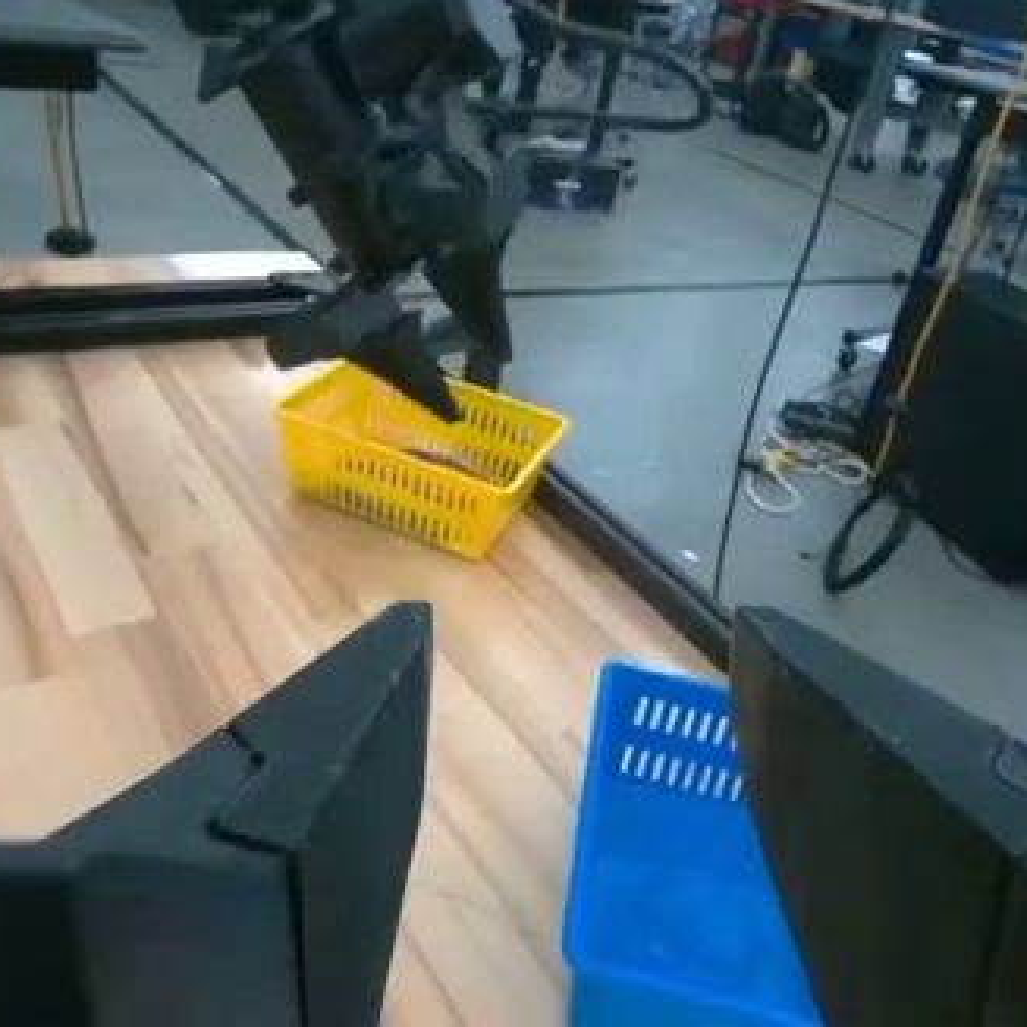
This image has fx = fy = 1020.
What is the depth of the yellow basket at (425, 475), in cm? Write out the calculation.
Real size ≈ 15.7 cm
Edge pixels: (282, 402), (530, 492)
Apparent size = sqrt((530 - 282)^2 + (492 - 402)^2) = 264 px
Depth = focal length * real size / apparent size = 1020 * 15.7 / 264 = 60.7 cm
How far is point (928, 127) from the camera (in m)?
5.963
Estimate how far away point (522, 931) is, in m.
0.378
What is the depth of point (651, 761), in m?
0.445
